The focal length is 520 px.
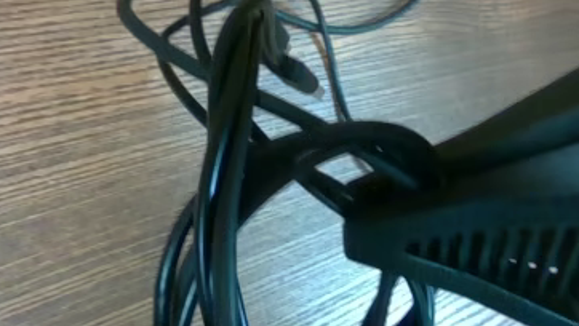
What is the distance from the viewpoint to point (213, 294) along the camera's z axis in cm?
9.6

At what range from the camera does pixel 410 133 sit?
11.8cm

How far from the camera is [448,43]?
0.319 meters

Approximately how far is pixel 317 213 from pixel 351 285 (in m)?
0.047

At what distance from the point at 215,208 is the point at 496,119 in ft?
0.236

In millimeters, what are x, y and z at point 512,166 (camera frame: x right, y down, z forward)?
(49, 1, 114)

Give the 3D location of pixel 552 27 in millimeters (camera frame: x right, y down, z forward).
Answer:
(190, -98, 381)

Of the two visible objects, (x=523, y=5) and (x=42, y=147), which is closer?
(x=42, y=147)

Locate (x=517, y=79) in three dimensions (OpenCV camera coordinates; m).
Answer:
(0.155, -0.057, 0.359)

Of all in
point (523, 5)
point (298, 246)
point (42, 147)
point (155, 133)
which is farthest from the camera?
point (523, 5)

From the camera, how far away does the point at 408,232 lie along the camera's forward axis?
122 millimetres

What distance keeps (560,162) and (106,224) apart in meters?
0.166

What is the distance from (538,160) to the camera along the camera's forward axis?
11.2cm

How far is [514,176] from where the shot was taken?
0.370ft

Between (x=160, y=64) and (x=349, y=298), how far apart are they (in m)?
0.157

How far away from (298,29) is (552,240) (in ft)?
0.563

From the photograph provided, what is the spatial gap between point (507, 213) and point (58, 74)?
0.165 m

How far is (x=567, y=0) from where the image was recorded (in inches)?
15.36

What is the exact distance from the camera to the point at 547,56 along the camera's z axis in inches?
14.90

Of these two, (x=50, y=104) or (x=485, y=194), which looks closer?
(x=485, y=194)

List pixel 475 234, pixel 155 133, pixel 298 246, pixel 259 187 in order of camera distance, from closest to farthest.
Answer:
1. pixel 259 187
2. pixel 475 234
3. pixel 155 133
4. pixel 298 246

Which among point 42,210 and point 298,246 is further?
point 298,246

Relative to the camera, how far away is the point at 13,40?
187mm
